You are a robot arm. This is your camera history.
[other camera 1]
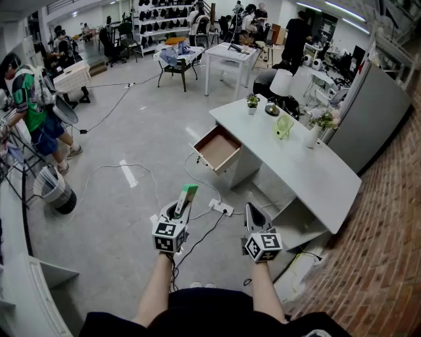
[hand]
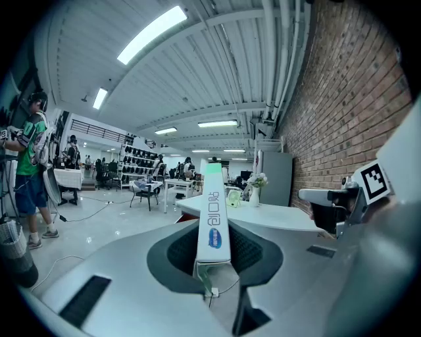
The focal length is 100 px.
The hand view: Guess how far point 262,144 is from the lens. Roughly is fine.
211 cm

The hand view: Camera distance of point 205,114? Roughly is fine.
264 cm

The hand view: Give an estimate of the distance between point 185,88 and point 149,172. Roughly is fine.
419 cm

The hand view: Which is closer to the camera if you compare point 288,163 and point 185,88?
point 288,163

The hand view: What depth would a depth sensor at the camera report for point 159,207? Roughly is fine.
240 cm

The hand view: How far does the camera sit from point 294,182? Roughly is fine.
133 cm

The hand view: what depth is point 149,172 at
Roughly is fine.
451 cm

